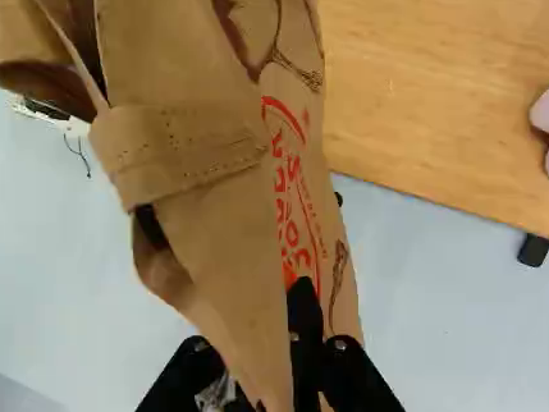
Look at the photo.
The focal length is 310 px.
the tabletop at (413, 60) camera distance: 459 millimeters
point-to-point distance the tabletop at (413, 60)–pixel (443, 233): 793 millimeters
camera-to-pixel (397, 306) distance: 1080 millimeters
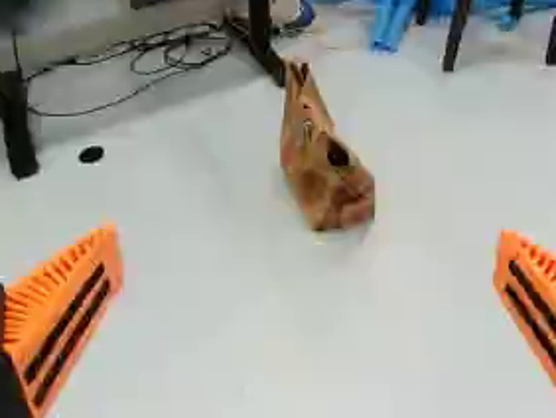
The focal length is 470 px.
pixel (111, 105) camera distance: 1648 millimeters
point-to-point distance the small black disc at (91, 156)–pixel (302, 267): 759 millimeters
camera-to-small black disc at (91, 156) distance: 1477 millimeters
